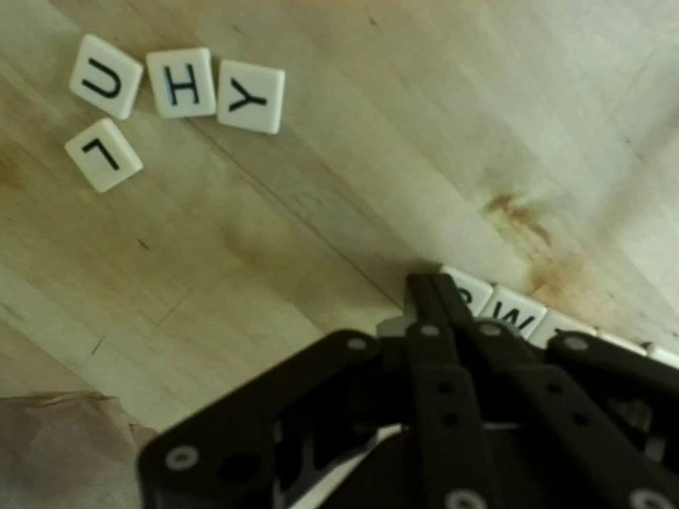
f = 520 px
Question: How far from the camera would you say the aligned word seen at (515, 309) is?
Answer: I'd say 17.1 centimetres.

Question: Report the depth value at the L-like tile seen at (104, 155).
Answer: I'd say 16.6 centimetres.

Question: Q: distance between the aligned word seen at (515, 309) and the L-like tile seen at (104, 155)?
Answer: Roughly 14.2 centimetres in a straight line.

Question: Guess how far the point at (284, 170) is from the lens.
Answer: Around 16.5 centimetres.

